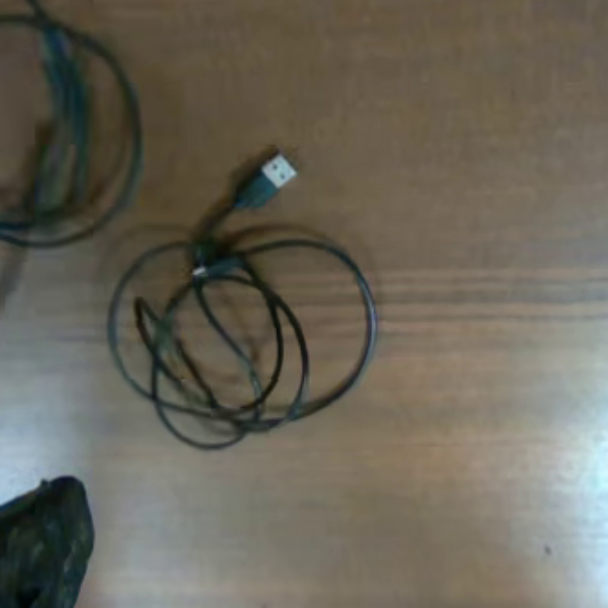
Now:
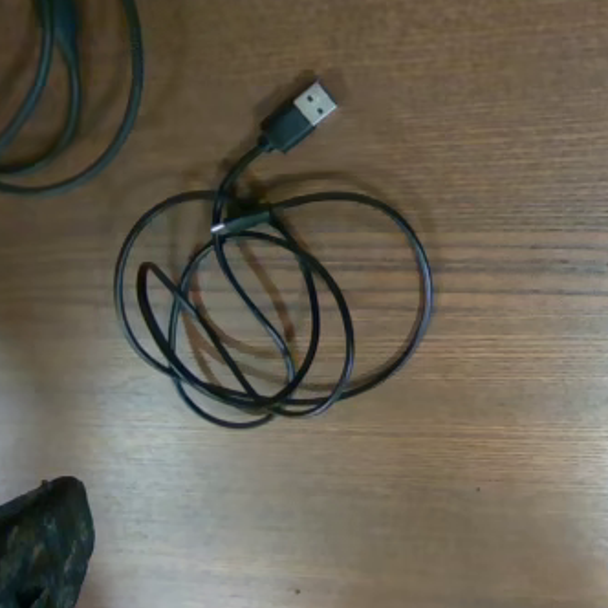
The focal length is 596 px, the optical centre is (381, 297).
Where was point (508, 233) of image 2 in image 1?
[434, 271]
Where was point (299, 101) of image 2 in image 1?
[266, 169]
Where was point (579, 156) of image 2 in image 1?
[485, 209]
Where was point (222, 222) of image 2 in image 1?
[202, 267]
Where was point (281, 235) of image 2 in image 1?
[250, 277]
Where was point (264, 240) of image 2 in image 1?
[236, 282]
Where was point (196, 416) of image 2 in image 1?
[174, 440]
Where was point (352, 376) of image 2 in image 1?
[308, 397]
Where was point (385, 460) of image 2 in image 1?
[342, 473]
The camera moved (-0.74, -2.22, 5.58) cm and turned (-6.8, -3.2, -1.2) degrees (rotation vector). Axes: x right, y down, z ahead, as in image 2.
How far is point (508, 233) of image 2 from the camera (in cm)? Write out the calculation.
Same point in image 1: (434, 271)
Lens distortion: small
Without the rotation = (434, 271) rotated by (6.8, 3.2, 1.2) degrees = (470, 200)
Disparity in x = 470 - 508 = -38 px
Pixels from centre = 470 - 381 = 89 px
Depth = (focal length × move right - pixels from centre × move ahead) / disparity = (596 × (-0.74) - 89 × 5.58) / (-38) = (-441.04 - 496.62) / (-38) = -937.66 / (-38) = 24.7 cm
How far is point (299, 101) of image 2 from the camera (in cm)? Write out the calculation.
Same point in image 1: (266, 169)
Lens distortion: small
Without the rotation = (266, 169) rotated by (6.8, 3.2, 1.2) degrees = (300, 92)
Disparity in y = 92 - 101 = -9 px, too small to triangulate
Depth by eye ≈ 23.4 cm
